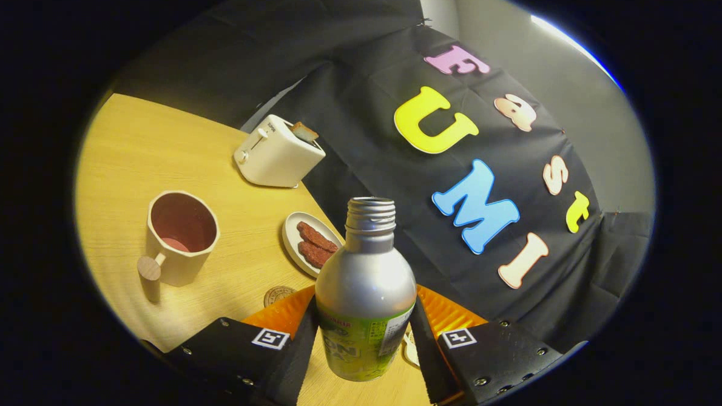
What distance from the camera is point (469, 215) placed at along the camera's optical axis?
67.1 cm

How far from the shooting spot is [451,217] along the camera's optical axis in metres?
0.682

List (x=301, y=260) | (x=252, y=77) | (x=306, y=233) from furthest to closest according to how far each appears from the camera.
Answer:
(x=252, y=77) → (x=306, y=233) → (x=301, y=260)

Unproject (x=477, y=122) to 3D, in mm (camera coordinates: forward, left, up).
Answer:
(673, -486, 394)

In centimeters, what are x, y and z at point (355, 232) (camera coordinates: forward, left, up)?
(10.1, 0.3, -1.7)

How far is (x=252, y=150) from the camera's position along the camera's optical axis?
1.332 feet

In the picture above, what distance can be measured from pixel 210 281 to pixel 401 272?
24.7 centimetres

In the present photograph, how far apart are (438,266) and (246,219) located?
2.197 feet

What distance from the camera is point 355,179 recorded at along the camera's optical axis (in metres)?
0.750

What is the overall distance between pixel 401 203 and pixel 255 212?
0.505 m

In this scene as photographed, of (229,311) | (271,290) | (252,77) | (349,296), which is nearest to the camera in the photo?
(349,296)

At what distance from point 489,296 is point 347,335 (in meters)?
0.854

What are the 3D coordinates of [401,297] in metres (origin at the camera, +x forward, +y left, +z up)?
(0.093, -0.022, -0.058)

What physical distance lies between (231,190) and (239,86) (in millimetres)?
674

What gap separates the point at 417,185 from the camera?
0.709 meters

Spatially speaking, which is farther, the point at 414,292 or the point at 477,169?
the point at 477,169

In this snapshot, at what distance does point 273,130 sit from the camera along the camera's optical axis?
0.399 meters

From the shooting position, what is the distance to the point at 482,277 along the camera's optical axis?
2.110ft

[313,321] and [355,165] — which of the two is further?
[355,165]

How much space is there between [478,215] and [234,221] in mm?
764

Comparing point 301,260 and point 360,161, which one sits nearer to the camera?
point 301,260

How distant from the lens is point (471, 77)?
26.73 inches

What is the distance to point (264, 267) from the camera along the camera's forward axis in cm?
28.0
